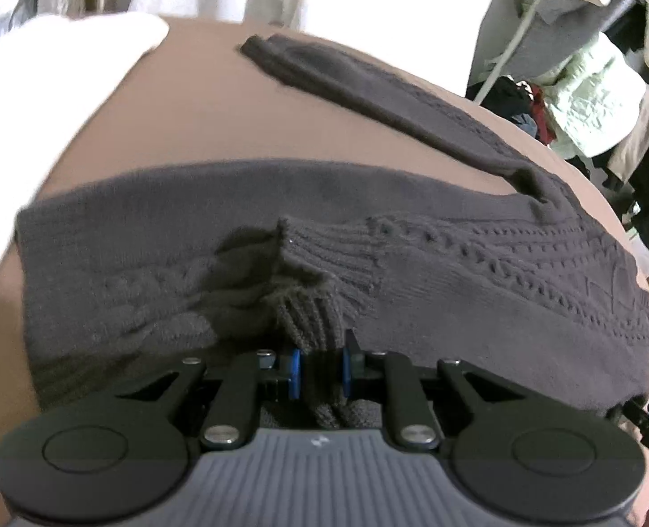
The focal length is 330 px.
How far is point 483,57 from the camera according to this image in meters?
0.743

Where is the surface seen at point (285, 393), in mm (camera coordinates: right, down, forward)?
(-12, 41, 100)

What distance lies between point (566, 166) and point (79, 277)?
2.619 ft

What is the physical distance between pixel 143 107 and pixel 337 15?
0.480 meters

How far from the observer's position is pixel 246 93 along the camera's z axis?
30.2 cm

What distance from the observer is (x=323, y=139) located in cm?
29.3

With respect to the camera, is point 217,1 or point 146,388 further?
point 217,1

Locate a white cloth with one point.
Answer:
(23,95)

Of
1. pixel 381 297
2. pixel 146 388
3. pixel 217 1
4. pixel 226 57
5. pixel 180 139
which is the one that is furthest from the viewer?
pixel 217 1

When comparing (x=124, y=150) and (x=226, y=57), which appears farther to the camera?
(x=226, y=57)

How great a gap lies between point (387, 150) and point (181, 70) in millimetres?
237

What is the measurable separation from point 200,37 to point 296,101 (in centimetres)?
19.8

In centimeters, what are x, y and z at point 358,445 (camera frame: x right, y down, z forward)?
(0.7, 3.6, 6.0)

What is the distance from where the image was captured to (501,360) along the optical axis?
0.646 feet

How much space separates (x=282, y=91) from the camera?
32.3cm

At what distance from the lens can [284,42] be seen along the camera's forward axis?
35.4 centimetres

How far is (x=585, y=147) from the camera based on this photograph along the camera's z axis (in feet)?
2.700

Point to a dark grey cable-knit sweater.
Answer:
(471, 287)

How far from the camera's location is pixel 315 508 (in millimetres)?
44
